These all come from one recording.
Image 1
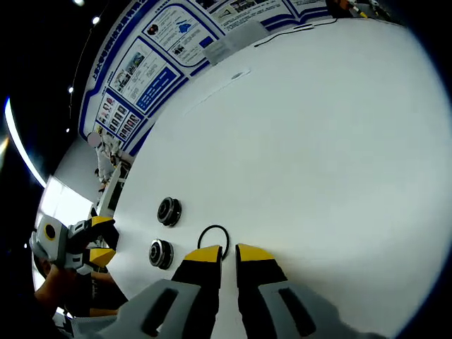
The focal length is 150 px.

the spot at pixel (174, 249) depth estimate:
176 mm
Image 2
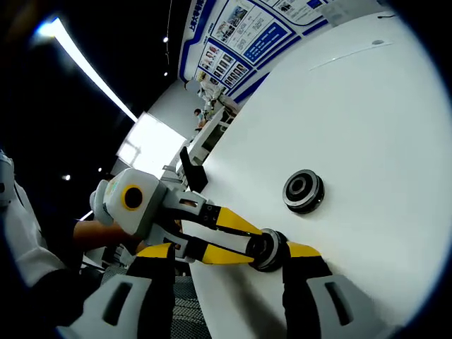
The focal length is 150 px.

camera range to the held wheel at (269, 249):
116 mm
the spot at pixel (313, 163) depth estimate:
154 mm
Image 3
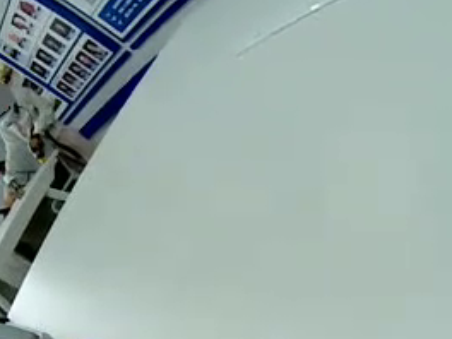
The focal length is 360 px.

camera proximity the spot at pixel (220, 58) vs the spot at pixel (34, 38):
The spot at pixel (220, 58)
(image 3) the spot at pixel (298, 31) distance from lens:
337 mm
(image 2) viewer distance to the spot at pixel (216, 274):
174 mm
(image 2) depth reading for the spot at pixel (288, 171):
183 mm
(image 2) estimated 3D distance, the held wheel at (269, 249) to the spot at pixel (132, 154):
4595 mm
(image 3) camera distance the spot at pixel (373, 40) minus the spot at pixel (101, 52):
-2528 mm
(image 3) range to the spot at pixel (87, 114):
3443 mm
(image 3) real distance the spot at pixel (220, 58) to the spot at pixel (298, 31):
160 mm
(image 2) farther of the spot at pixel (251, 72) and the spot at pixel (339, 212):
The spot at pixel (251, 72)
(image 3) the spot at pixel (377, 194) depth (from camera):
149 mm
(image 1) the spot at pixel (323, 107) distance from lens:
139 mm
